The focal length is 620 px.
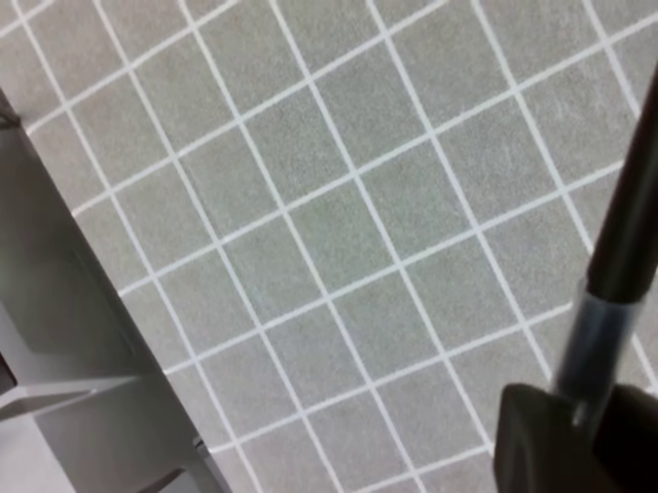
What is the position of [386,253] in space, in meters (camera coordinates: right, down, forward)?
(0.032, -0.006, 0.293)

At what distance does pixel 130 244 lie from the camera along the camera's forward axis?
0.32 meters

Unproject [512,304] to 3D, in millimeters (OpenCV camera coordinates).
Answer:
(88, 18, 283)

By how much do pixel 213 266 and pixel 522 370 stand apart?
0.16m

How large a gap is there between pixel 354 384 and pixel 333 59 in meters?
0.15

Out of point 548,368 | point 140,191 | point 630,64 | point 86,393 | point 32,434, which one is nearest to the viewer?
point 630,64

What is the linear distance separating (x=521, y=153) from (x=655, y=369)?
0.11 m

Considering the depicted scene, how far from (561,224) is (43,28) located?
0.866ft

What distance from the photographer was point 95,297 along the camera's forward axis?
1.684 feet

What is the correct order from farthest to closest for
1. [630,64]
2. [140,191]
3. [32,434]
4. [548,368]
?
[32,434], [140,191], [548,368], [630,64]

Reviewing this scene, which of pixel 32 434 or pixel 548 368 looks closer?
pixel 548 368

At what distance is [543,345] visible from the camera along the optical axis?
283 millimetres

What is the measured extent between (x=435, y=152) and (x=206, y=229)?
117 mm

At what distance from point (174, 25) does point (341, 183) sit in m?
0.11

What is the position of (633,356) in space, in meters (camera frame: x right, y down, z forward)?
(0.138, 0.040, 0.275)

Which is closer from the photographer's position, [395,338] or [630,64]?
[630,64]

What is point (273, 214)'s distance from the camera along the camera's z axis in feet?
0.99

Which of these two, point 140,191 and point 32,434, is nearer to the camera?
point 140,191

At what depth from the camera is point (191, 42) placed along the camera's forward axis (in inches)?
11.65

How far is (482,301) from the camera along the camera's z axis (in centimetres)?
28.6

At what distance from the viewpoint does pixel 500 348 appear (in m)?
0.29

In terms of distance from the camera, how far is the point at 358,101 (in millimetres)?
284

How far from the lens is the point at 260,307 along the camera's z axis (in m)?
0.31
